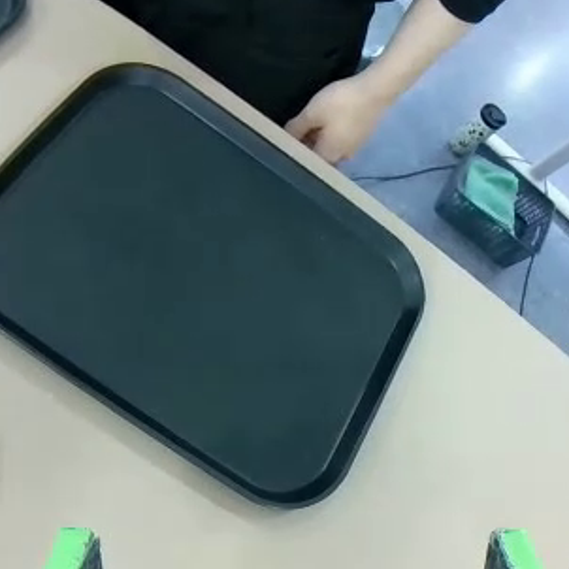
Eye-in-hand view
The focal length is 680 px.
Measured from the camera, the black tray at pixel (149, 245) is 51cm away.
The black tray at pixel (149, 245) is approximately 35cm in width.
